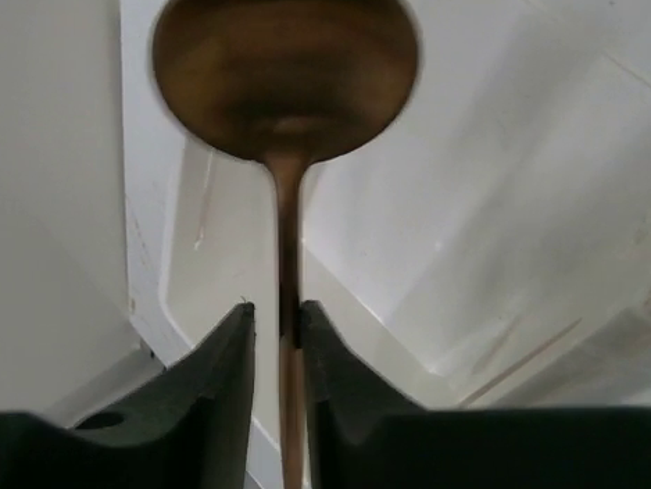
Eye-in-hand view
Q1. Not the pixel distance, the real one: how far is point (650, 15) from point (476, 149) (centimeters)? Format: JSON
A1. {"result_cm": 7}

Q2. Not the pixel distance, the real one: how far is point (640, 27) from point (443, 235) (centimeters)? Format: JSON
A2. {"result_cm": 11}

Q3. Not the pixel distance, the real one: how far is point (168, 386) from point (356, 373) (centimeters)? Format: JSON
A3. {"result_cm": 3}

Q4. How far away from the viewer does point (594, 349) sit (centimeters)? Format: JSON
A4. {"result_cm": 12}

